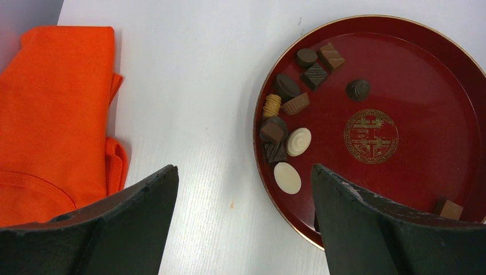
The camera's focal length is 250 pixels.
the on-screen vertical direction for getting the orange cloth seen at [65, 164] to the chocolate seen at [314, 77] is up
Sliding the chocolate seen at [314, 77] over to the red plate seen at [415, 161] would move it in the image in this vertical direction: down.
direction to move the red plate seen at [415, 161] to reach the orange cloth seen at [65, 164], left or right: left
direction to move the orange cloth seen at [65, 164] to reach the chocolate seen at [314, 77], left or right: right
